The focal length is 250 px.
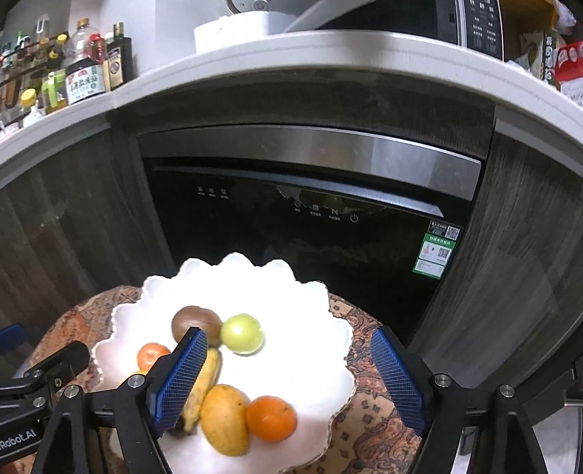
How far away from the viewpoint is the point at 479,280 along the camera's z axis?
280mm

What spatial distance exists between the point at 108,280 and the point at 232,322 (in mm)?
430

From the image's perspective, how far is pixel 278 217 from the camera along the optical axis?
1.275ft

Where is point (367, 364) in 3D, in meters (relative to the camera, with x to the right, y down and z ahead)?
(0.091, 0.149, 0.260)

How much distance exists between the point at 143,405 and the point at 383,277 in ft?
1.17

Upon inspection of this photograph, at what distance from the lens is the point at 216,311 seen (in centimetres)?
30.6

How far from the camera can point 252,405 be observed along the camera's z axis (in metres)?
0.19

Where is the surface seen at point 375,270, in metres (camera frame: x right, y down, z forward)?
(0.126, 0.049, 0.358)

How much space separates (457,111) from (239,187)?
32.4 centimetres

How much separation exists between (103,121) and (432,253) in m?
0.64

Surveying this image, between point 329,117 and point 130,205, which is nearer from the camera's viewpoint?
point 329,117

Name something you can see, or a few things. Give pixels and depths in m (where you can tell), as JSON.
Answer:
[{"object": "kiwi", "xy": [187, 320]}, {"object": "dark appliance", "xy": [305, 225], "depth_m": 0.373}, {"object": "counter", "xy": [326, 58], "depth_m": 0.208}, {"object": "green apple", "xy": [242, 333], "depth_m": 0.252}]

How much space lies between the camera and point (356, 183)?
308 millimetres

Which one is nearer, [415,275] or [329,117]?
[329,117]

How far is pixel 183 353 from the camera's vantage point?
3.36 inches

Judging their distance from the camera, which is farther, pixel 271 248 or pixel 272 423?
pixel 271 248

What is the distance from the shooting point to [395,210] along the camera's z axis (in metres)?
0.30

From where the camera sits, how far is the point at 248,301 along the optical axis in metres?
0.31
